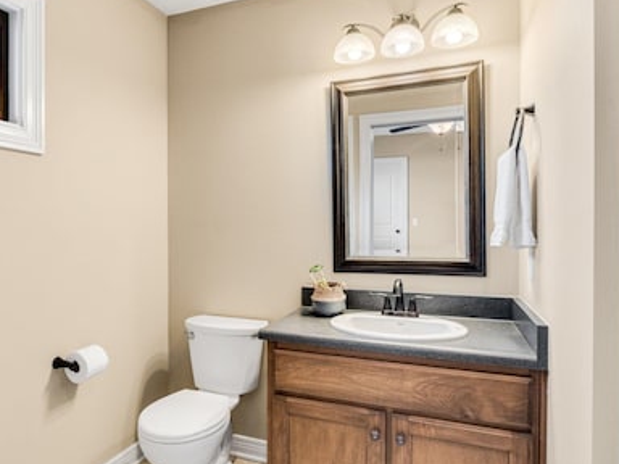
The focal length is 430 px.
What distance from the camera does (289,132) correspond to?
2.27 metres

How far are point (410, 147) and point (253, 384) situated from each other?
143cm

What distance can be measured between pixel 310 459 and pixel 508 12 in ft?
6.89

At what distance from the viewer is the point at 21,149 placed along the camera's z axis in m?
1.58

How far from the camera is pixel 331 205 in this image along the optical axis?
2.21 m

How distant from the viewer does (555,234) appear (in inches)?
53.7

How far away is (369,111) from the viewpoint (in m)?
2.17

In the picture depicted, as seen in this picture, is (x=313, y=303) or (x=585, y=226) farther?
(x=313, y=303)

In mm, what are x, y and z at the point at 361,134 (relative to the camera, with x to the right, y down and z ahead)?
(251, -492, 2176)

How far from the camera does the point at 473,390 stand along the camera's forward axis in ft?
5.14

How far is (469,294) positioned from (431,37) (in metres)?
1.19

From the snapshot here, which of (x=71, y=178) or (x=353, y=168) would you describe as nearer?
(x=71, y=178)

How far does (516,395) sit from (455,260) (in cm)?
68

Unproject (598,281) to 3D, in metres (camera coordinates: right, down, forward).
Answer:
(0.64, 0.11, 1.04)

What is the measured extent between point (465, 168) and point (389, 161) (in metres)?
0.34

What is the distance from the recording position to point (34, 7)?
5.34 feet

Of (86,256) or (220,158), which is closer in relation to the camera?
(86,256)

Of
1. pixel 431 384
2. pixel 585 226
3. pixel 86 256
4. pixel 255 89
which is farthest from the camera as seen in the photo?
pixel 255 89

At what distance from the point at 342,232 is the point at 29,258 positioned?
1409 millimetres

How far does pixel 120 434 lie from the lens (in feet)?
6.95

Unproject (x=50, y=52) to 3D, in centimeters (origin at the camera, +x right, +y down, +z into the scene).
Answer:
(-110, -77, 171)

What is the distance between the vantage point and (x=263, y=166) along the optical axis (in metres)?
2.32

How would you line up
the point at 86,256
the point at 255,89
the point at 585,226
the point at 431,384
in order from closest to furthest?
1. the point at 585,226
2. the point at 431,384
3. the point at 86,256
4. the point at 255,89
